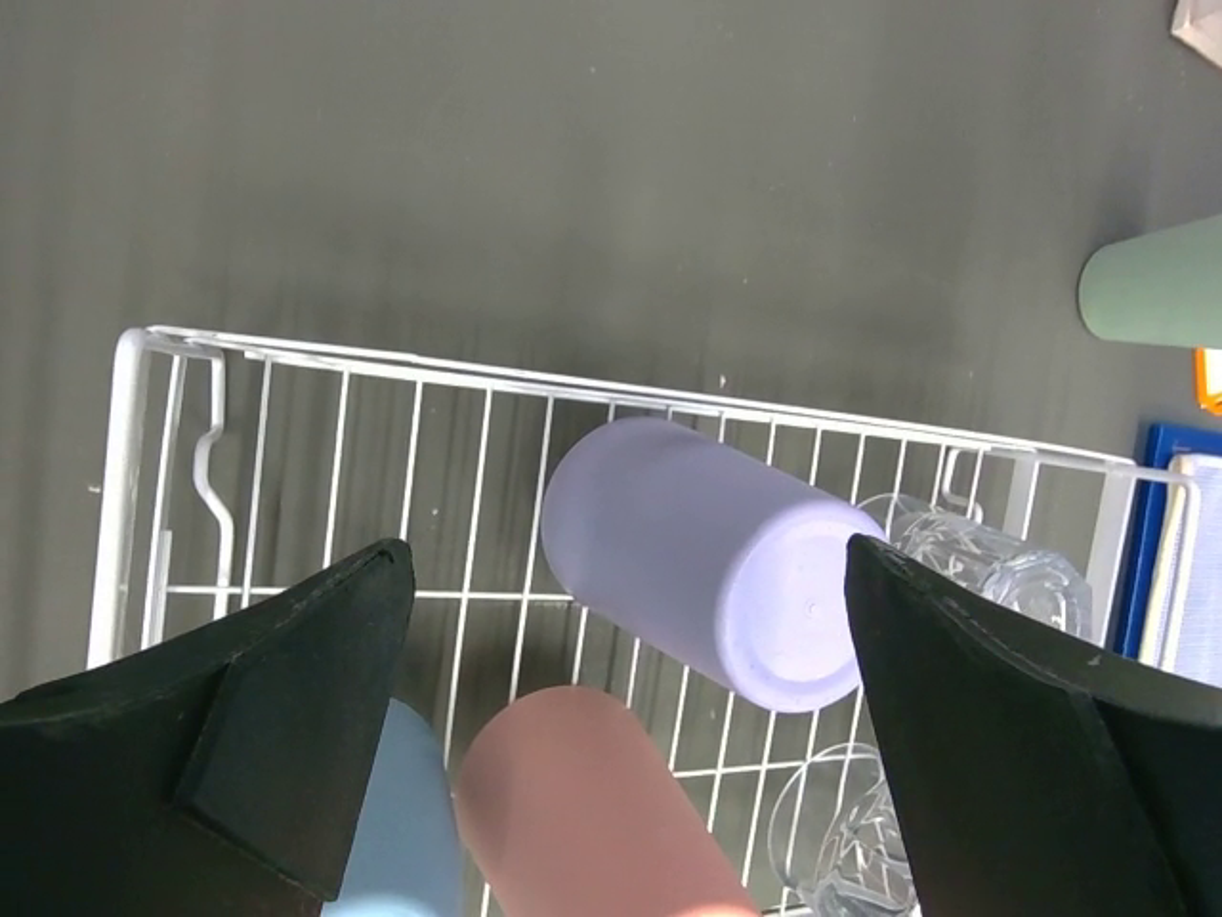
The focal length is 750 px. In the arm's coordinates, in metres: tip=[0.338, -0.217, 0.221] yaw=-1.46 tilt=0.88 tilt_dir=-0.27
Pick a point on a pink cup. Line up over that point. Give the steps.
Pink cup: pixel (579, 822)
Spot straight below the gripper: (447, 471)
Error right in the picture: about 0.018 m
Error up in the picture: about -0.105 m
Picture right, in the arm's axes = (cos(yaw), sin(yaw)) = (cos(-1.46), sin(-1.46)) = (0.111, -0.994)
Picture up, in the arm's axes = (-sin(yaw), cos(yaw)) = (0.994, 0.111)
Move = error right * picture right + error up * picture up = 0.018 * (0.111, -0.994) + (-0.105) * (0.994, 0.111) = (-0.102, -0.030) m
Goal = tip + move = (0.338, -0.217) + (-0.102, -0.030) = (0.236, -0.247) m
Length of the move = sqrt((-0.102)^2 + (-0.030)^2) = 0.106 m
Lined up to begin with (within 0.02 m)? 0.106 >= 0.02, so no
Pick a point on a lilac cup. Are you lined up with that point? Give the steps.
Lilac cup: pixel (684, 539)
Spot straight below the gripper: (447, 471)
Error right in the picture: about 0.040 m
Error up in the picture: about -0.009 m
Picture right, in the arm's axes = (cos(yaw), sin(yaw)) = (cos(-1.46), sin(-1.46)) = (0.111, -0.994)
Picture up, in the arm's axes = (-sin(yaw), cos(yaw)) = (0.994, 0.111)
Move = error right * picture right + error up * picture up = 0.040 * (0.111, -0.994) + (-0.009) * (0.994, 0.111) = (-0.005, -0.041) m
Goal = tip + move = (0.338, -0.217) + (-0.005, -0.041) = (0.333, -0.258) m
Length of the move = sqrt((-0.005)^2 + (-0.041)^2) = 0.041 m
Lined up (within 0.02 m)? 0.041 >= 0.02, so no
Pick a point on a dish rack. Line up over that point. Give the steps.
Dish rack: pixel (264, 457)
Spot straight below the gripper: (447, 471)
Error right in the picture: about -0.076 m
Error up in the picture: about 0.008 m
Picture right, in the arm's axes = (cos(yaw), sin(yaw)) = (cos(-1.46), sin(-1.46)) = (0.111, -0.994)
Picture up, in the arm's axes = (-sin(yaw), cos(yaw)) = (0.994, 0.111)
Move = error right * picture right + error up * picture up = -0.076 * (0.111, -0.994) + 0.008 * (0.994, 0.111) = (0.000, 0.076) m
Goal = tip + move = (0.338, -0.217) + (0.000, 0.076) = (0.338, -0.141) m
Length of the move = sqrt(0.000^2 + 0.076^2) = 0.076 m
Lined up to begin with (within 0.02 m)? 0.076 >= 0.02, so no
